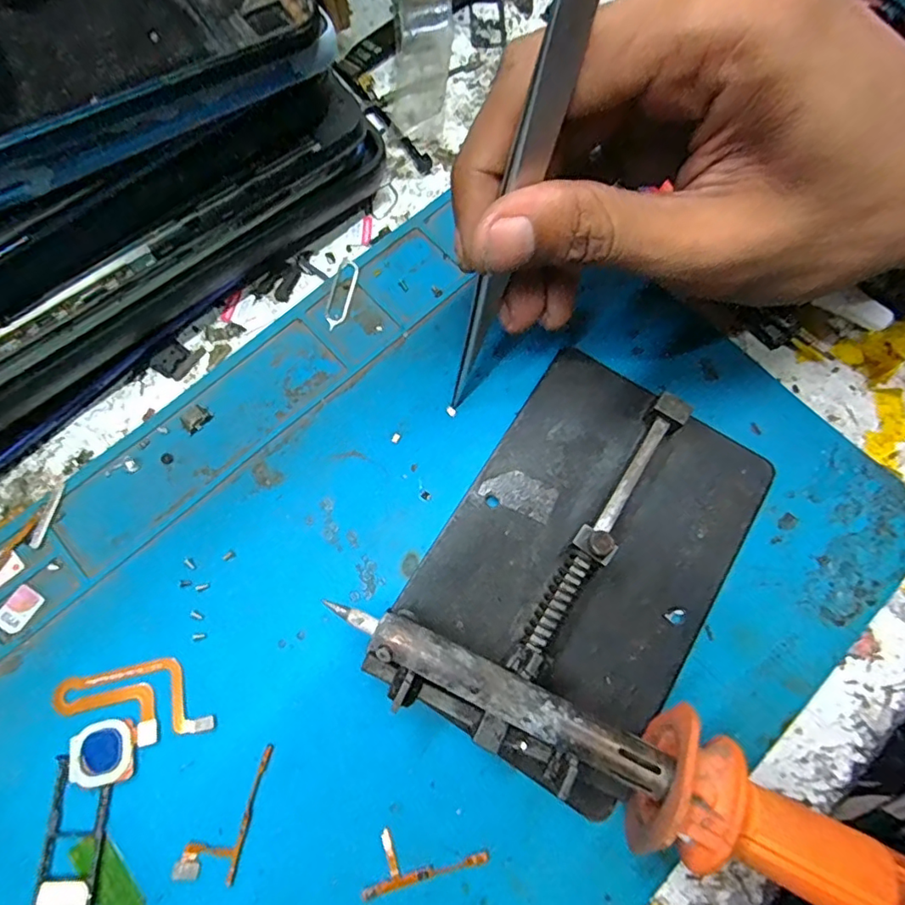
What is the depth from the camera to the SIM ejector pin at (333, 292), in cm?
18.8
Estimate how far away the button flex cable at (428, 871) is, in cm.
14.1
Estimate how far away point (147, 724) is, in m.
0.147
